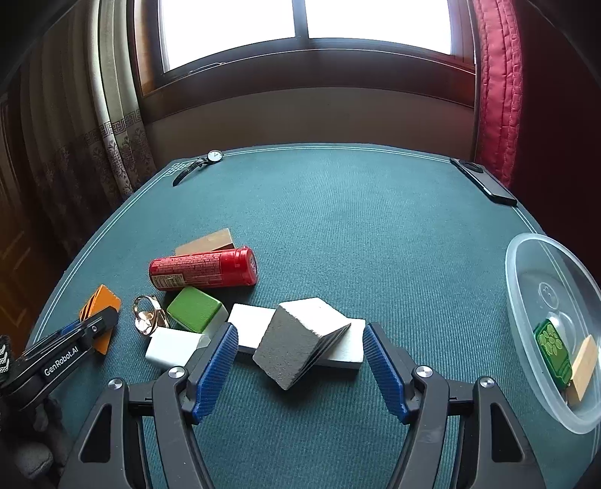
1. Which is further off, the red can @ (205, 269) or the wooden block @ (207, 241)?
the wooden block
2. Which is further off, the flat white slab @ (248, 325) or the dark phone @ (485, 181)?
the dark phone
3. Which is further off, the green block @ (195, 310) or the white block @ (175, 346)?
the green block
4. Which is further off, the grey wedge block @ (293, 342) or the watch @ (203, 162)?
the watch
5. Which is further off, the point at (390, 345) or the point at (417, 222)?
the point at (417, 222)
